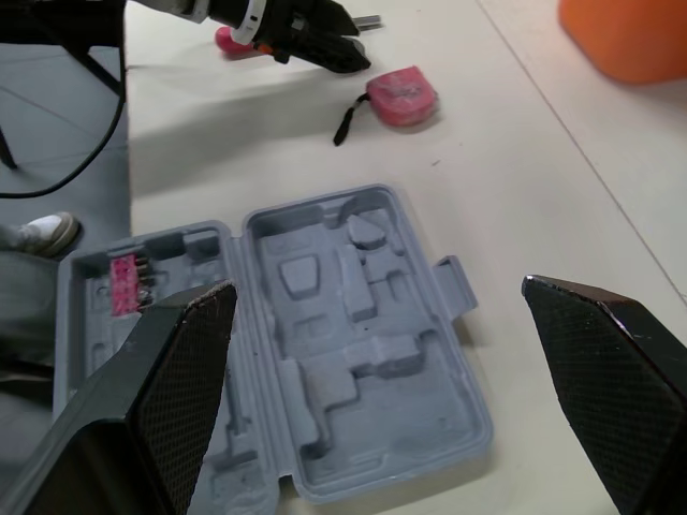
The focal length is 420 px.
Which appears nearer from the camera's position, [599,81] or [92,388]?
[92,388]

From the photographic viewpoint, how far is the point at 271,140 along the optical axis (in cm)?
38.2

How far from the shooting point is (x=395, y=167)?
372mm

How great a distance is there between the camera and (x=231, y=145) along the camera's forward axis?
1.240 ft

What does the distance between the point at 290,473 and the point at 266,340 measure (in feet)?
0.260

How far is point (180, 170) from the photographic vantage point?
0.365 meters

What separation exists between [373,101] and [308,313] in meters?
0.216

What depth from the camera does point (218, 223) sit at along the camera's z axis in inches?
12.22

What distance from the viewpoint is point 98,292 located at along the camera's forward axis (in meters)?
0.304

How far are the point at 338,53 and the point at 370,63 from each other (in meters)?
0.055

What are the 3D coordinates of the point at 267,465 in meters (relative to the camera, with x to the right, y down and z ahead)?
(-0.043, 0.116, 0.235)

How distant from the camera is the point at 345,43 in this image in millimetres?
393

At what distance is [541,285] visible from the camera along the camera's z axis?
9.5 cm

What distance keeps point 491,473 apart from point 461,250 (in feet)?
0.517

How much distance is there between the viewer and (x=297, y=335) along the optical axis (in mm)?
286

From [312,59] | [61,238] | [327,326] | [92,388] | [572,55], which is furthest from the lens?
[61,238]

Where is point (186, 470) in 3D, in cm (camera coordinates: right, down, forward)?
(-2.7, 3.5, 7.0)

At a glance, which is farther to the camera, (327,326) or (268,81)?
(268,81)

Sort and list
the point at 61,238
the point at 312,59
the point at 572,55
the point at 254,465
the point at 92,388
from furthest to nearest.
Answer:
the point at 61,238 > the point at 572,55 > the point at 312,59 > the point at 254,465 > the point at 92,388

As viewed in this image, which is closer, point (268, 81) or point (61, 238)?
point (268, 81)

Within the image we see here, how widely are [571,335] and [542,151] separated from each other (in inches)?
14.06

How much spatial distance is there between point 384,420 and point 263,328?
0.316ft

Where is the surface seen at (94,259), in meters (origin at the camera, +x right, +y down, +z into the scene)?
(-0.181, 0.000, 0.302)
